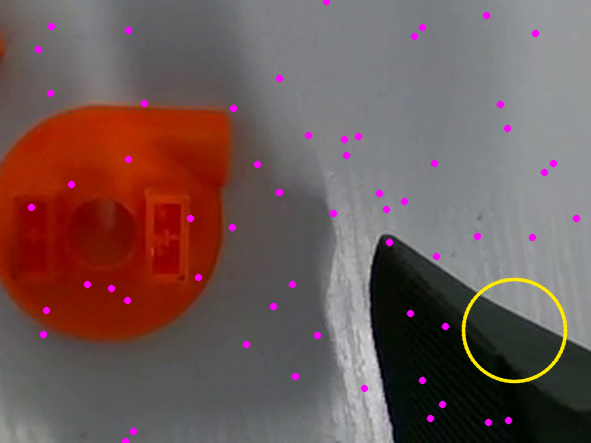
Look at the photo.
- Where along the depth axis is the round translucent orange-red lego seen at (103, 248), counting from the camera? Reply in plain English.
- Measured from the camera, the round translucent orange-red lego seen at (103, 248) is 15.3 centimeters away.
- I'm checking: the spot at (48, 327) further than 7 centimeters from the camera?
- Yes.
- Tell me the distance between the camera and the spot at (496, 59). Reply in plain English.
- Along the camera's viewing axis, the spot at (496, 59) is 17.4 centimeters out.
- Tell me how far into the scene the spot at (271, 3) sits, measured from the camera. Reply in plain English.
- Relative to the camera, the spot at (271, 3) sits at a depth of 16.3 centimeters.
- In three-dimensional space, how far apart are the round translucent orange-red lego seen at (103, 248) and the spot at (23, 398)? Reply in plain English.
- The straight-line distance between the round translucent orange-red lego seen at (103, 248) and the spot at (23, 398) is 3.7 centimeters.
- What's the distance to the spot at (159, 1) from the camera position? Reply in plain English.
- The range from the camera to the spot at (159, 1) is 15.9 centimeters.
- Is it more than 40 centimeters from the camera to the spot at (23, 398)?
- No.
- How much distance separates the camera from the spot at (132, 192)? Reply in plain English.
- From the viewpoint of this photo, the spot at (132, 192) is 15.1 centimeters away.
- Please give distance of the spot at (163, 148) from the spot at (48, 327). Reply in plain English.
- The spot at (163, 148) and the spot at (48, 327) sit about 4.3 centimeters from each other.
